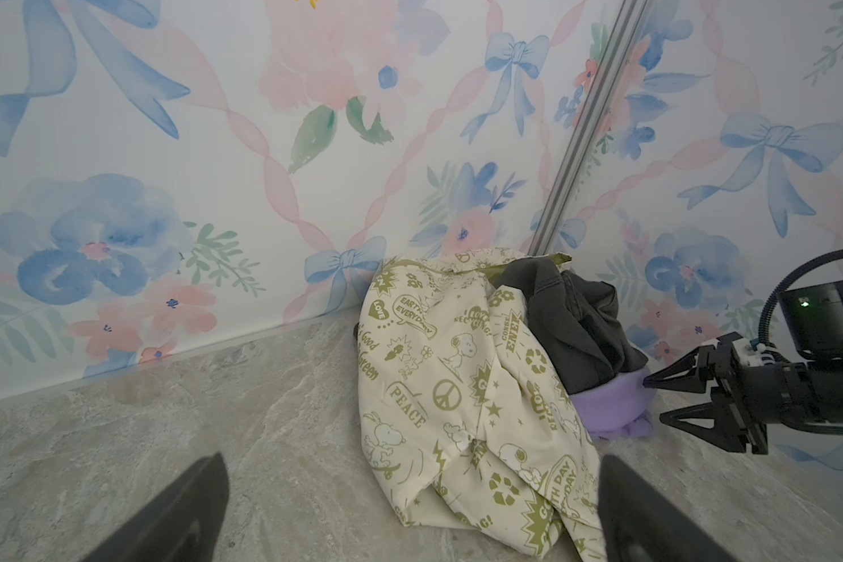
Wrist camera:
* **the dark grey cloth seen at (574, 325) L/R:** Right.
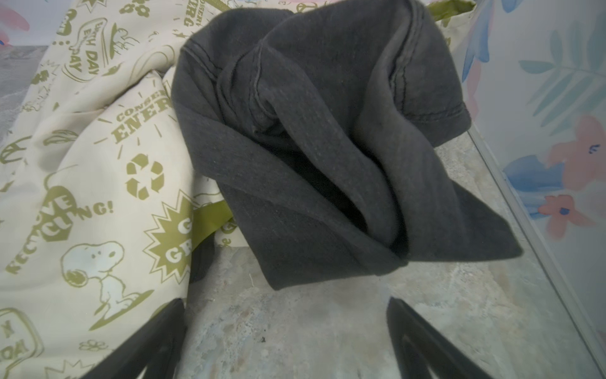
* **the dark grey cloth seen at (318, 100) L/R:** Right.
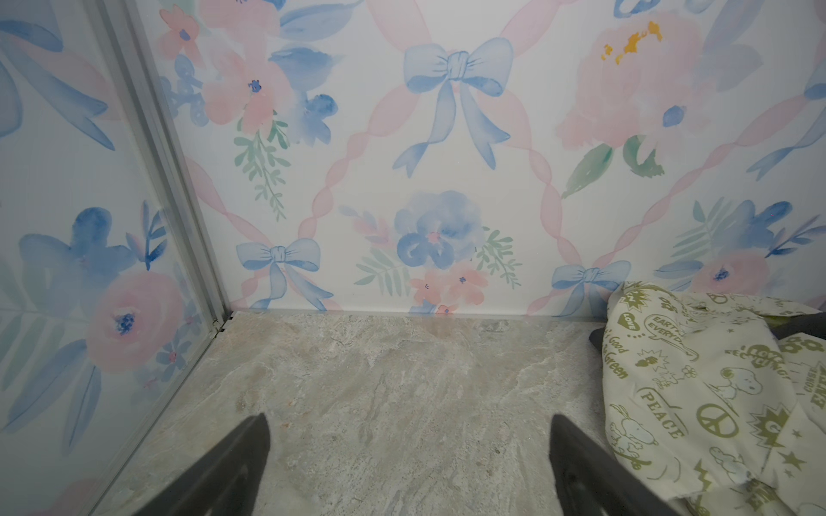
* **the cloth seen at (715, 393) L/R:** Right.
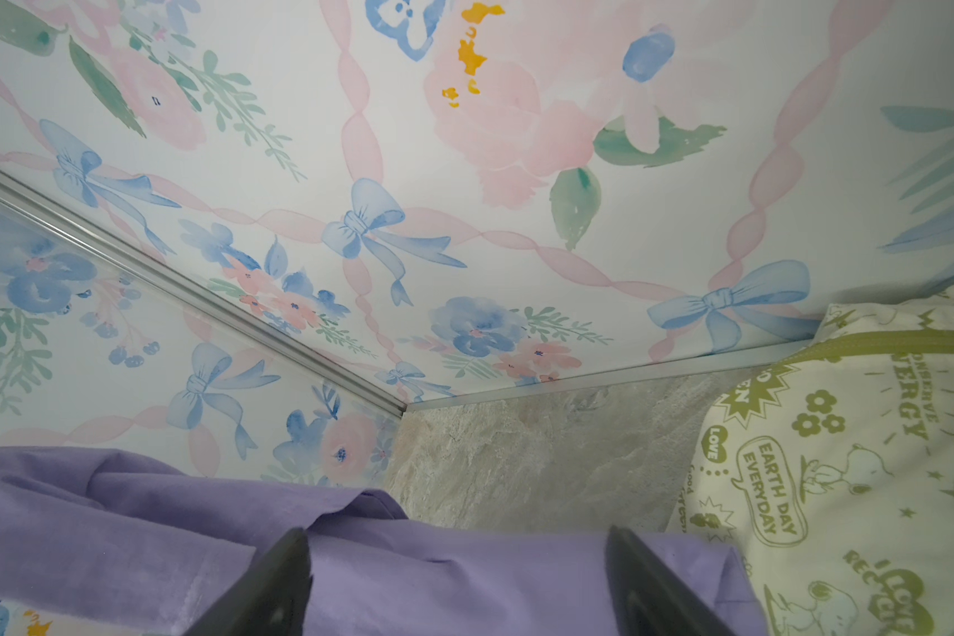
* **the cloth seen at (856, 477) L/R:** Right.
